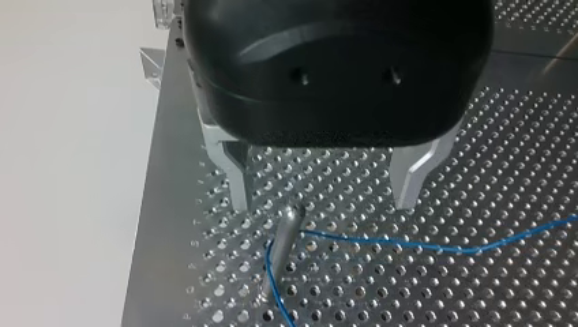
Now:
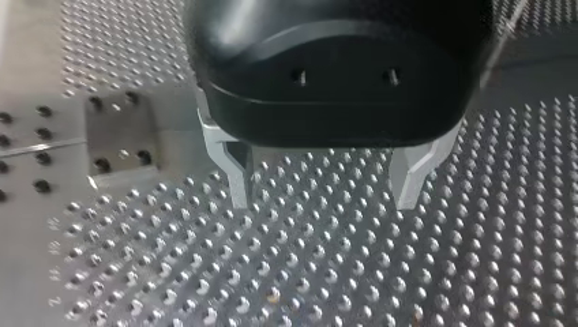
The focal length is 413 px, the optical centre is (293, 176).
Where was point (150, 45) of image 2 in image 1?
out of view
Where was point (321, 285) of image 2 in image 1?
[355, 157]
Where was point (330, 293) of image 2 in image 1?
[359, 163]
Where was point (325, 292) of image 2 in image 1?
[356, 161]
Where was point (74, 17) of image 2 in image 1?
out of view
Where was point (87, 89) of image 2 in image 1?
out of view
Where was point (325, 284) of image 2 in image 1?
[358, 157]
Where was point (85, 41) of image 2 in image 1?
out of view
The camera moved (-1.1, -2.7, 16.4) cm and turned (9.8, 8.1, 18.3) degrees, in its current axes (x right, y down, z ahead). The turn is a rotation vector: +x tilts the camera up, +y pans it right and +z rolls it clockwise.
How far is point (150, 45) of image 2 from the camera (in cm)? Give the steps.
In image 1: out of view, so can't triangulate
Estimated depth ≈ 44.3 cm
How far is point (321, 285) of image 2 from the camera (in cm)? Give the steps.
In image 1: (355, 157)
Lens distortion: small
Without the rotation = (355, 157) rotated by (-9.8, -8.1, -18.3) degrees = (299, 217)
Shift in y = 217 - 285 = -68 px
Pixels from centre = 217 - 176 = 41 px
Depth = (focal length · move down - pixels from centre · move ahead) / shift = (413 · (-2.7) - 41 · 16.4) / (-68) = (-1115.1 - 672.4) / (-68) = -1787.5 / (-68) = 26.3 cm
